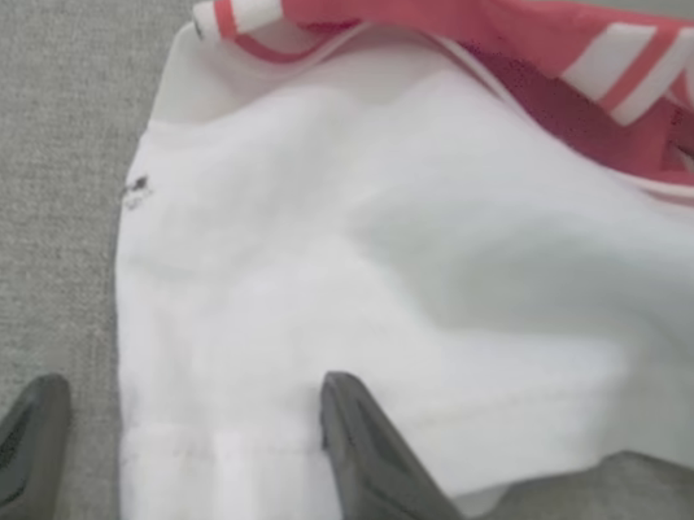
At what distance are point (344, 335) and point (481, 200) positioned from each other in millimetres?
32

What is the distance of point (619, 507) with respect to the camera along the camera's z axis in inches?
4.34

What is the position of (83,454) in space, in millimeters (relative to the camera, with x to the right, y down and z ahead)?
(-38, 29, 86)

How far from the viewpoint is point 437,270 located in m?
0.117

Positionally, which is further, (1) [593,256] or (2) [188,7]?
(2) [188,7]

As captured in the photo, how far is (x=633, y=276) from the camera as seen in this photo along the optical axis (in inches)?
4.22

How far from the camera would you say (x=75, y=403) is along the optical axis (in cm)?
9.1

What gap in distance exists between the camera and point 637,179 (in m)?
0.128

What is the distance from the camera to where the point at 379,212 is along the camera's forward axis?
12.2 cm

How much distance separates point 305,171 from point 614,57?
0.057 metres

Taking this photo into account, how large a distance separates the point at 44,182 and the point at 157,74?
4.5 centimetres

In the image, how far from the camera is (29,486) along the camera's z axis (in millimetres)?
71

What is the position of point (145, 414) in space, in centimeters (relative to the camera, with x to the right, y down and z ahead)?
(-3.0, 2.3, 9.0)

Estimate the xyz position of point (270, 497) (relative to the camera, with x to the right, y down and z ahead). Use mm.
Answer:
(-10, 34, 88)

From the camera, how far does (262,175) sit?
12.0cm

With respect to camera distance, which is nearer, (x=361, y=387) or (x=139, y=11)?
(x=361, y=387)

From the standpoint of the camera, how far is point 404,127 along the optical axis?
0.426 ft

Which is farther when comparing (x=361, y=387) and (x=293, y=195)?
(x=293, y=195)

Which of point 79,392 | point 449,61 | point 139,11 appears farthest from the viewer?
point 139,11

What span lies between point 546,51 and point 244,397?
3.32 inches

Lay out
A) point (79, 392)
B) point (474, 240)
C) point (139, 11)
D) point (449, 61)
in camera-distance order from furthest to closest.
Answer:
point (139, 11), point (449, 61), point (474, 240), point (79, 392)

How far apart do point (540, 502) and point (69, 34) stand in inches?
5.68
